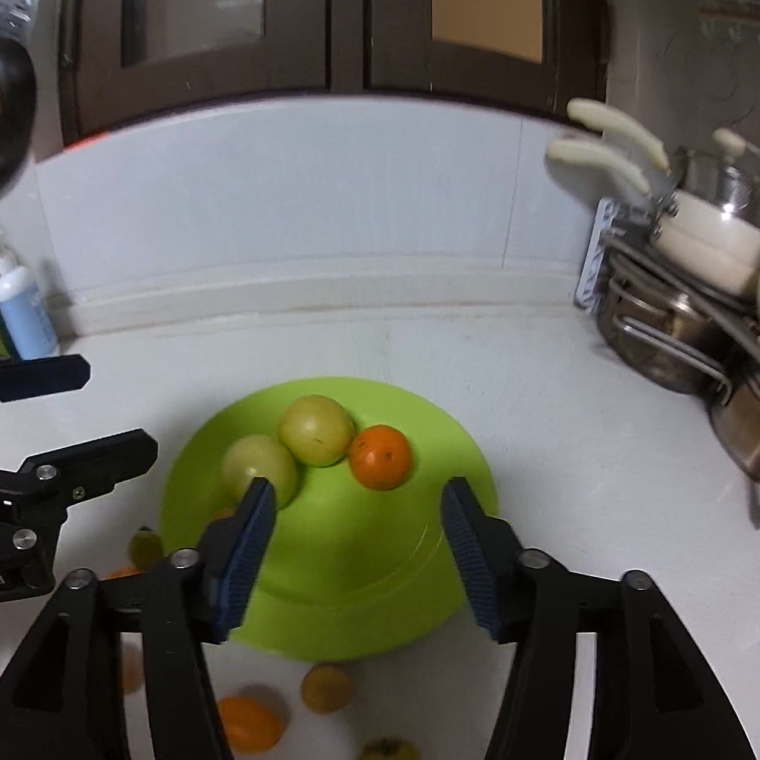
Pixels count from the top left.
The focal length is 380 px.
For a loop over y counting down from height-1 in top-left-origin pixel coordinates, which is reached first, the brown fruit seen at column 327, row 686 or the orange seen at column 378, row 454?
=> the brown fruit
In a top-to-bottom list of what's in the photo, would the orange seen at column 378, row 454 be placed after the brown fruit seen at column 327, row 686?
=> no
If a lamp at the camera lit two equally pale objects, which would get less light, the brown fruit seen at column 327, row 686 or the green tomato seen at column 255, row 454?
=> the green tomato
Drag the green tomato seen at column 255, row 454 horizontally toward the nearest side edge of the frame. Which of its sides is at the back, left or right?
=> right
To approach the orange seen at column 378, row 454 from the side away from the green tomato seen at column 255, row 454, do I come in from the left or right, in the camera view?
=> right
